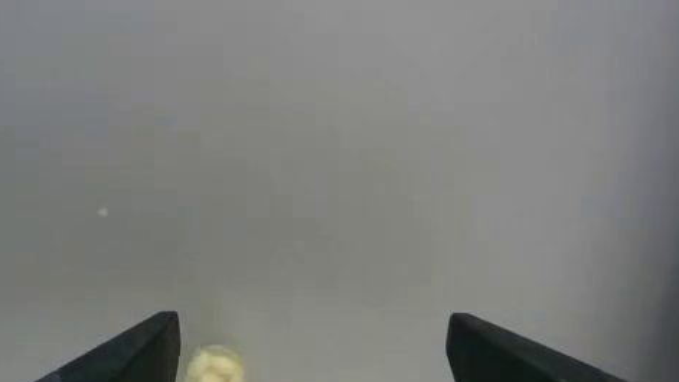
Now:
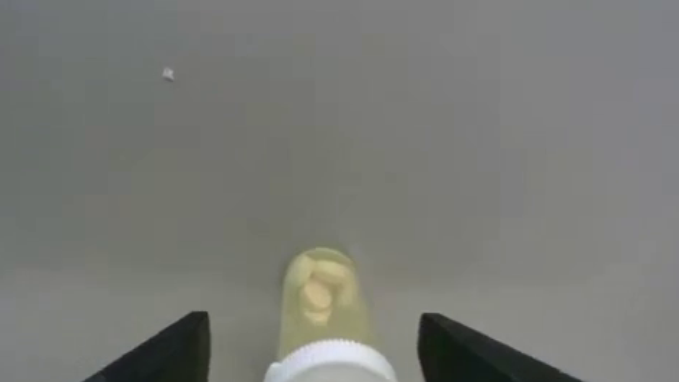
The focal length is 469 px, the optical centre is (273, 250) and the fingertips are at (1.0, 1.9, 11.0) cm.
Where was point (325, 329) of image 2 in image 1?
out of view
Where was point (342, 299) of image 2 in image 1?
out of view
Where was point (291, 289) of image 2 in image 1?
[192, 377]
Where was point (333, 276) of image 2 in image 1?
[225, 368]
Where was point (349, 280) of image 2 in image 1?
[237, 372]
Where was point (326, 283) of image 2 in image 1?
[220, 373]
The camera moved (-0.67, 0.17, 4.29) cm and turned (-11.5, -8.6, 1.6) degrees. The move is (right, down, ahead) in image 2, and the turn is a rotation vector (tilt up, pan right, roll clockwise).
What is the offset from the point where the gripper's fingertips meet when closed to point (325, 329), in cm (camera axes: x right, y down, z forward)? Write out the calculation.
In image 1: out of view, so can't triangulate
Depth by eye ≈ 10.8 cm
Right of the camera = (x - centre x) × depth / focal length = (325 - 273) × 10.8 / 469 = 1.2 cm
Down from the camera = (y - centre y) × depth / focal length = (329 - 250) × 10.8 / 469 = 1.8 cm
Offset = (right, down, depth) - fingertips = (1.2, 1.8, 10.8) - (1.0, 1.9, 11.0) = (0.2, -0.1, -0.2) cm
Between the fingers? yes
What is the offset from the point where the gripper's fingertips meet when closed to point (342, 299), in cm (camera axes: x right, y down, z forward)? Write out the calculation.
In image 1: out of view, so can't triangulate
Depth by eye ≈ 12.3 cm
Right of the camera = (x - centre x) × depth / focal length = (342 - 273) × 12.3 / 469 = 1.8 cm
Down from the camera = (y - centre y) × depth / focal length = (299 - 250) × 12.3 / 469 = 1.3 cm
Offset = (right, down, depth) - fingertips = (1.8, 1.3, 12.3) - (1.0, 1.9, 11.0) = (0.8, -0.6, 1.3) cm
Between the fingers? maybe
